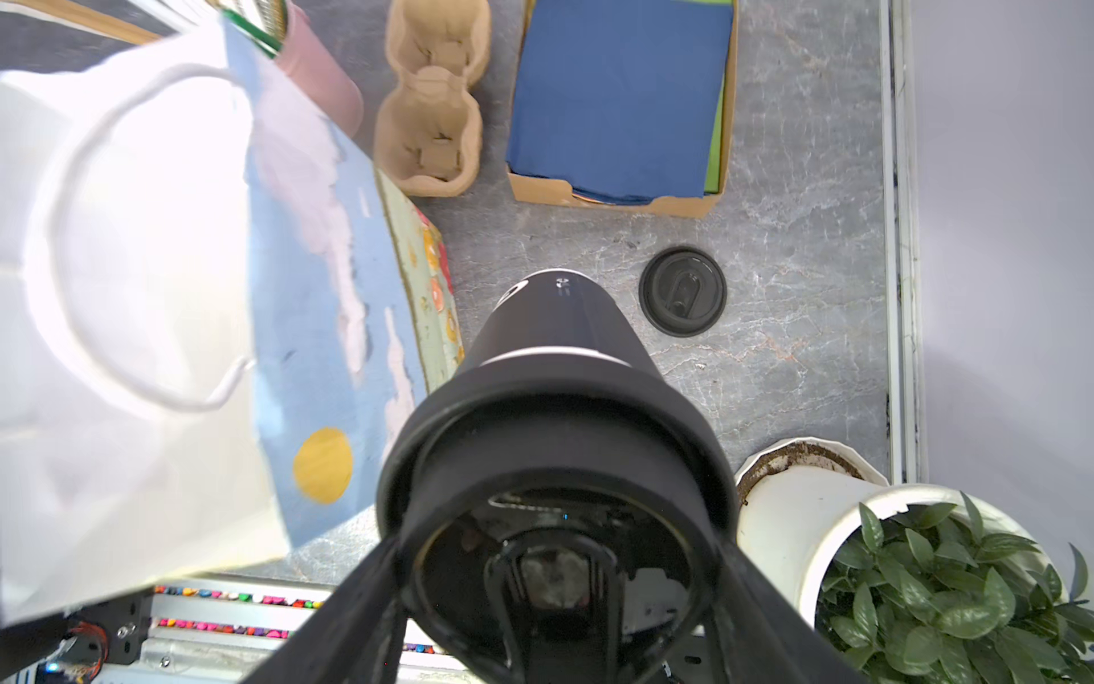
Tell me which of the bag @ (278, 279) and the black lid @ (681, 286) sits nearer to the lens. the bag
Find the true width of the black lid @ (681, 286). about 8.5 centimetres
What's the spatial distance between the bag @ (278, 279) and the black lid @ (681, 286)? about 33.9 centimetres
